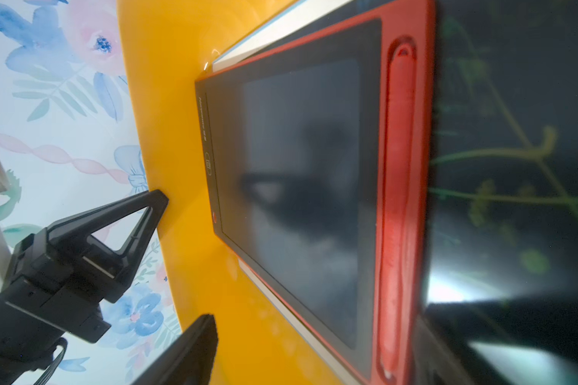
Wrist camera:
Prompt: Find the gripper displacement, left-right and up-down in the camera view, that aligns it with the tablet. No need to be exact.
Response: left 0 cm, then up 6 cm

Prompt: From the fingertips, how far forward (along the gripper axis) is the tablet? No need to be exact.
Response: 5 cm

